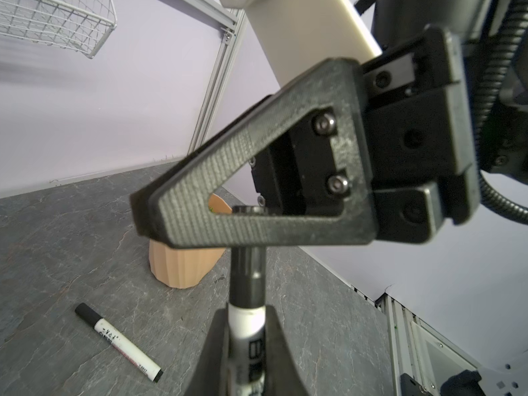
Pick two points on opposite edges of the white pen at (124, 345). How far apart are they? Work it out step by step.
Actual span: about 13.6 cm
Edge pixels: (78, 305), (159, 377)
Span in pixels = sqrt((159 - 78)^2 + (377 - 305)^2) = 108 px
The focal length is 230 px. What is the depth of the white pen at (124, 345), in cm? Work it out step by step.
Distance = focal length * actual span / span in pixels = 230 * 13.6 / 108 = 29.0 cm
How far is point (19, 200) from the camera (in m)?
0.385
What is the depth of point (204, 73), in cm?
66.9
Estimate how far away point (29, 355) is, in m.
0.247
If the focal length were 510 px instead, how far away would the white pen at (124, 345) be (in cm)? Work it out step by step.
Distance = focal length * actual span / span in pixels = 510 * 13.6 / 108 = 64.2 cm
